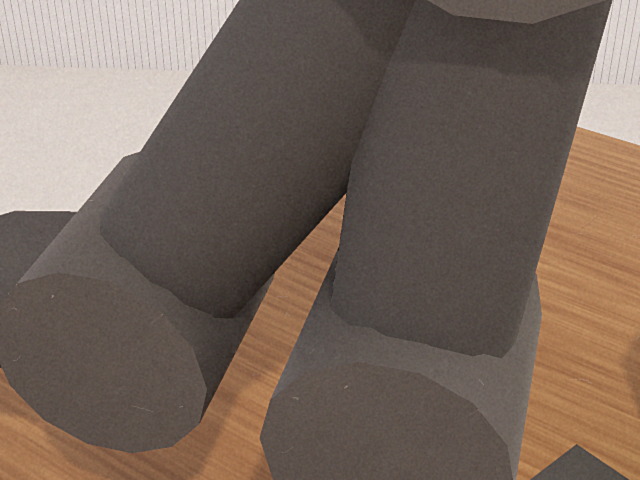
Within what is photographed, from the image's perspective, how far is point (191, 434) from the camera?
65.4 cm

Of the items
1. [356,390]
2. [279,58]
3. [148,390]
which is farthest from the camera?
[148,390]

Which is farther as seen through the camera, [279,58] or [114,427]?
[114,427]

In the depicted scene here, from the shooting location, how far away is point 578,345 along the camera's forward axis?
2.368 ft

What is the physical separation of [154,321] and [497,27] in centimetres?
19.7

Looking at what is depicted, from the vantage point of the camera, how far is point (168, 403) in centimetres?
46.6

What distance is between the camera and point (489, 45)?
0.326 m

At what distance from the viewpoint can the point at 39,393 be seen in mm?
485

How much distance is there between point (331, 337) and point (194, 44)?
255.4 centimetres

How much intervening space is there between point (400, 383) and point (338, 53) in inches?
4.87

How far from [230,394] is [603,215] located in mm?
354

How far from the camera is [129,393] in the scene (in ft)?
1.539

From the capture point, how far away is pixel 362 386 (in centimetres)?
39.6

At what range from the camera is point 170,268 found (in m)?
0.436

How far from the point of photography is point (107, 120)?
268.9 cm

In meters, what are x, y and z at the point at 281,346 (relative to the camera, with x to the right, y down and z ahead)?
(-0.026, 0.073, 0.722)

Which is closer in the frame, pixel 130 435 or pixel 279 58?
pixel 279 58

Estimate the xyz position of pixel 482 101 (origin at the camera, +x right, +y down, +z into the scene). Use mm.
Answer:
(52, -44, 337)

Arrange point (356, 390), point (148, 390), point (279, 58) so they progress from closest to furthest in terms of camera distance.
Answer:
1. point (279, 58)
2. point (356, 390)
3. point (148, 390)

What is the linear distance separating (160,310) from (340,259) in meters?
0.080

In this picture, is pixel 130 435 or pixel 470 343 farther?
pixel 130 435

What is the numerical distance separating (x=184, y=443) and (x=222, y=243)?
0.262 metres

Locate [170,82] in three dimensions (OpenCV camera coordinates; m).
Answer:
(-0.404, -0.426, 2.865)
